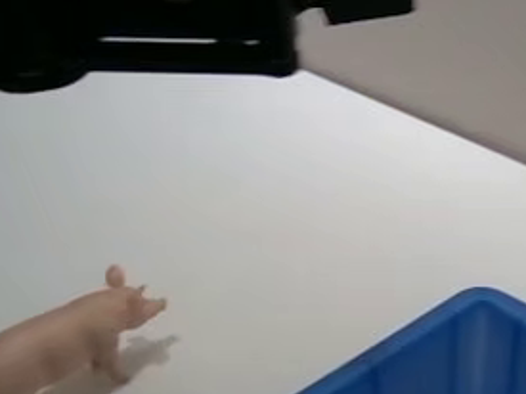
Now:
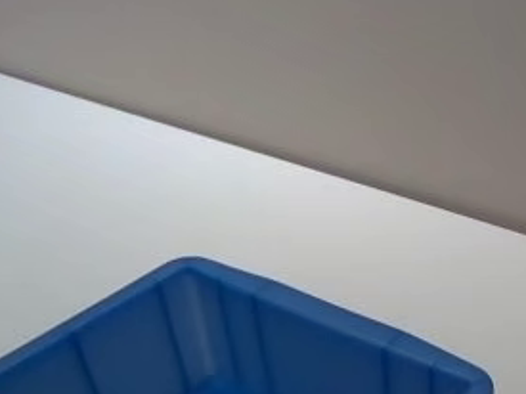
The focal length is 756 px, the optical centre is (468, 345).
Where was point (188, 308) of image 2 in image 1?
[473, 342]
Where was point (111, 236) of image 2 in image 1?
[356, 231]
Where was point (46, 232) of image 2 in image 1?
[291, 218]
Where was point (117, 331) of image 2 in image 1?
[410, 365]
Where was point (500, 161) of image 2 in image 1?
out of view
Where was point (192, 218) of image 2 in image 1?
[436, 221]
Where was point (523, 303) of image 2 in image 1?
out of view
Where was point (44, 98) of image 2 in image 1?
hidden
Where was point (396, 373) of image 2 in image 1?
out of view
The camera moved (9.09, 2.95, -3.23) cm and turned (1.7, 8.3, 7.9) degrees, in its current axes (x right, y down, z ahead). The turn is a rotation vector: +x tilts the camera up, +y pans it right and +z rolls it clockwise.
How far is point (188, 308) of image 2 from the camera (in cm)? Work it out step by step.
Same point in image 1: (473, 342)
Lens distortion: small
With the camera's turn undone = (473, 342) rotated by (-1.7, -8.3, -7.9) degrees = (364, 371)
Parallax in x = 364 - 188 = 176 px
Pixels from centre = 364 - 468 = -104 px
Depth = (focal length × move right - pixels from centre × move ahead) / parallax = (756 × 9.09 - (-104) × (-3.23)) / 176 = (6872.04 - 335.92) / 176 = 6536.12 / 176 = 37.1 cm
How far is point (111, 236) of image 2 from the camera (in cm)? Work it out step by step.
Same point in image 1: (356, 231)
Lens distortion: small
With the camera's turn undone = (356, 231) rotated by (-1.7, -8.3, -7.9) degrees = (228, 275)
Parallax in x = 228 - 111 = 117 px
Pixels from centre = 228 - 468 = -240 px
Depth = (focal length × move right - pixels from centre × move ahead) / parallax = (756 × 9.09 - (-240) × (-3.23)) / 117 = (6872.04 - 775.2) / 117 = 6096.84 / 117 = 52.1 cm
